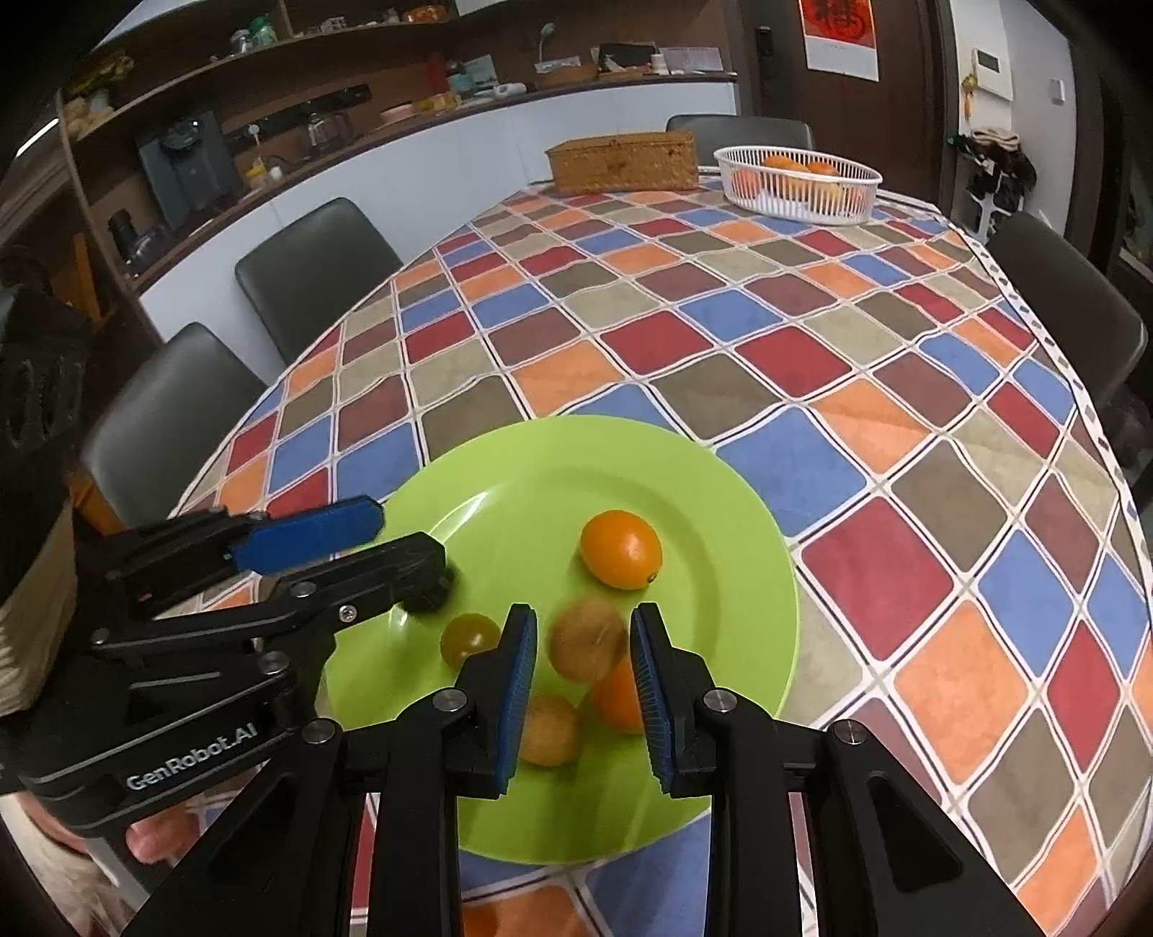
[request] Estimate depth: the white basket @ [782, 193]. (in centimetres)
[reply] The depth is 46.6 centimetres.
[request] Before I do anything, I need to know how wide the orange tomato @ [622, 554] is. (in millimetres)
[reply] Just about 37 millimetres.
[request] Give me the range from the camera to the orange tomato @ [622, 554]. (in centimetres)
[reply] 18.1 centimetres or so.
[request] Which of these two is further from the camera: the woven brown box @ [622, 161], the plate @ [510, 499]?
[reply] I'd go with the woven brown box.
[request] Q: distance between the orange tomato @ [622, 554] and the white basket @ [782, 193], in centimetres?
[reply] About 58.9 centimetres apart.
